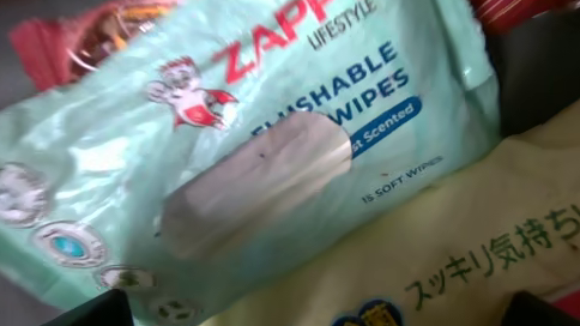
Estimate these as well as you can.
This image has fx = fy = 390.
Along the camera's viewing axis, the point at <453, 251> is 9.0 centimeters out.
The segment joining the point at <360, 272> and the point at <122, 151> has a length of 6.3 centimeters.
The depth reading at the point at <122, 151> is 8.9 centimeters.
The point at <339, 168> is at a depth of 9.0 centimeters.
